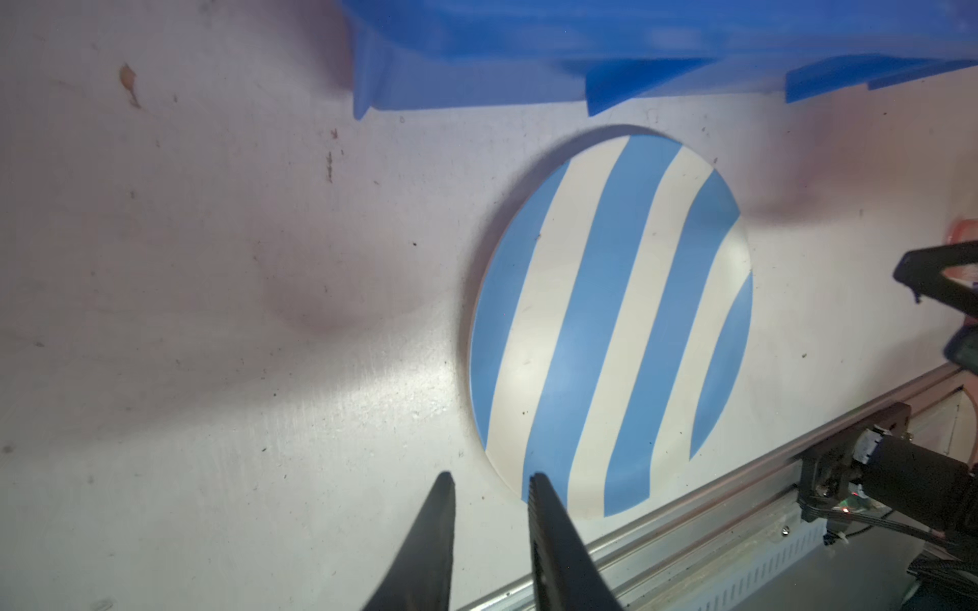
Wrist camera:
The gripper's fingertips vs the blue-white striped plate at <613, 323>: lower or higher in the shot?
lower
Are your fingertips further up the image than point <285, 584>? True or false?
true
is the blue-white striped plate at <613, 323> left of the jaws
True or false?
false
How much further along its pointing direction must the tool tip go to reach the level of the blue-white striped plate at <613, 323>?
10.2 centimetres
